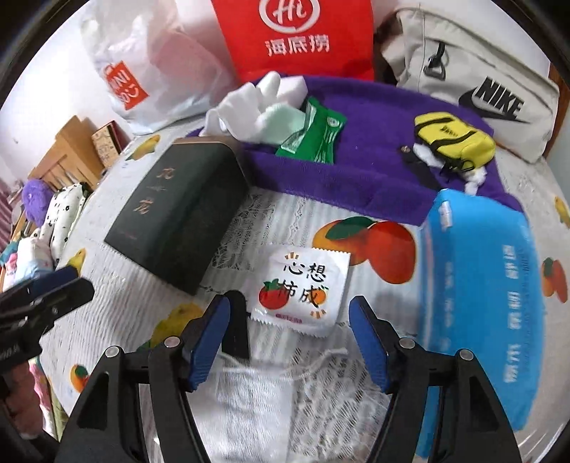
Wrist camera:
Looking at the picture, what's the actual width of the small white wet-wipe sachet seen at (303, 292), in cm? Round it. The physical width of the small white wet-wipe sachet seen at (303, 292) comes out to 7 cm.
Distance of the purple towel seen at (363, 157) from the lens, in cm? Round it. From the viewpoint of this photo, the purple towel seen at (363, 157) is 20 cm away.
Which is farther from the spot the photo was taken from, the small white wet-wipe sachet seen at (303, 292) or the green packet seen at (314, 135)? Comparing the green packet seen at (314, 135) and the small white wet-wipe sachet seen at (303, 292), the more distant object is the green packet.
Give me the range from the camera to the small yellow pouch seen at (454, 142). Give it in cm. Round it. The small yellow pouch seen at (454, 142) is at a depth of 15 cm.
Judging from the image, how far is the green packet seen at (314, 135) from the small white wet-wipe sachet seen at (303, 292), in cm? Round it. The straight-line distance between the green packet seen at (314, 135) and the small white wet-wipe sachet seen at (303, 292) is 15 cm.
